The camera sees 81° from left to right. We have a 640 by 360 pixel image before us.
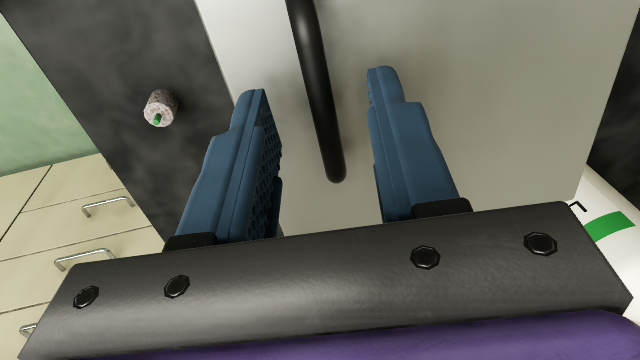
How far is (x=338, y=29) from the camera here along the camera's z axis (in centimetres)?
16.2

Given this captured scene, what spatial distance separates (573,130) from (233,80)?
0.19 metres

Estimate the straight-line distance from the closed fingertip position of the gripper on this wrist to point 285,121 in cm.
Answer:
4.0

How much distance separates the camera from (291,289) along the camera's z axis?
62 millimetres

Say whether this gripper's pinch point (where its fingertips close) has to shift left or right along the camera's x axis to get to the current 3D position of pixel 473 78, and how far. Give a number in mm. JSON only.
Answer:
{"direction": "right", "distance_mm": 75}

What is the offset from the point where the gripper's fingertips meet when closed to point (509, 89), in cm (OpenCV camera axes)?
(9.6, -1.8, 4.1)

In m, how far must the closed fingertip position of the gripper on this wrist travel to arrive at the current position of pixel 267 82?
0.04

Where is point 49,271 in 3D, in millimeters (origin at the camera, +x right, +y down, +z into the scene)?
(-623, 211, 867)

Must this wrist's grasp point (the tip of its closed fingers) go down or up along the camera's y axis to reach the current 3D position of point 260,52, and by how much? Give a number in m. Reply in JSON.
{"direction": "up", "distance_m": 0.027}

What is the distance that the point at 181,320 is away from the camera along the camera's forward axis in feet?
0.20

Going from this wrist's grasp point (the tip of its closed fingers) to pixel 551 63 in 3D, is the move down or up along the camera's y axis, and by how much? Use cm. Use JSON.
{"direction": "up", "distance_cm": 2.9}

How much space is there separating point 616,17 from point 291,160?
169 mm

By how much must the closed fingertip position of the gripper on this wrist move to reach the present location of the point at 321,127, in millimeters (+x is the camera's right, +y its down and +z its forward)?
(0, 7, 0)

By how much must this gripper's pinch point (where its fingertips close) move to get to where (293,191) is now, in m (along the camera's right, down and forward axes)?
(-0.016, 0.035, 0.065)

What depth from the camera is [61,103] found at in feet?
4.04

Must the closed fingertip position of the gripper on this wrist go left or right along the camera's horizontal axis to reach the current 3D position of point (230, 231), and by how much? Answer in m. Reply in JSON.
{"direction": "left", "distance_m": 0.022}

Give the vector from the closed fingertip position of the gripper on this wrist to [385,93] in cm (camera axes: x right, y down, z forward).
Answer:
(2.1, 0.0, -2.9)

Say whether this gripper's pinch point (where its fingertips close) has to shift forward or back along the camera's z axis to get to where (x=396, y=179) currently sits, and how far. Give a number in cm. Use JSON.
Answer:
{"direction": "back", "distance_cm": 6.0}

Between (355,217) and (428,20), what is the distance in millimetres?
121

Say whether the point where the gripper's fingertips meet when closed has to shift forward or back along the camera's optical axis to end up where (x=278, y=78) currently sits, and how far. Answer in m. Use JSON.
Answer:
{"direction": "forward", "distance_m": 0.021}
